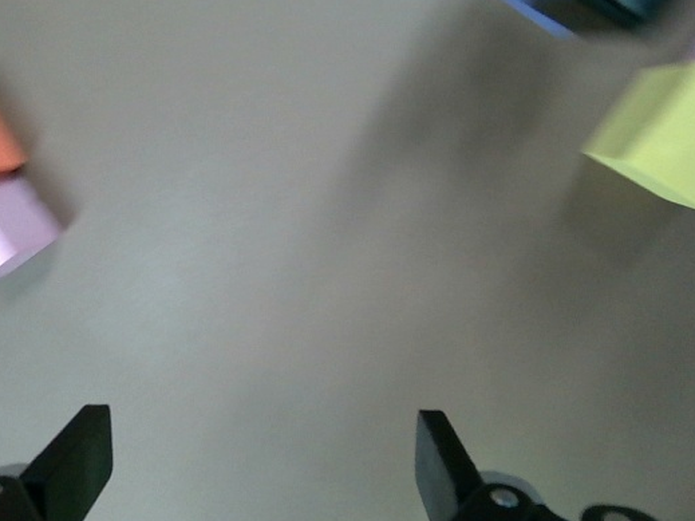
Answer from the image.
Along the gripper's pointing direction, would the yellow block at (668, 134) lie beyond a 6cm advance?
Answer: yes
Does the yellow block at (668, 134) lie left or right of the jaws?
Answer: right
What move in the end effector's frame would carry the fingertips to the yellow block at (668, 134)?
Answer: 20.8cm right, then 10.8cm up, then 11.9cm forward
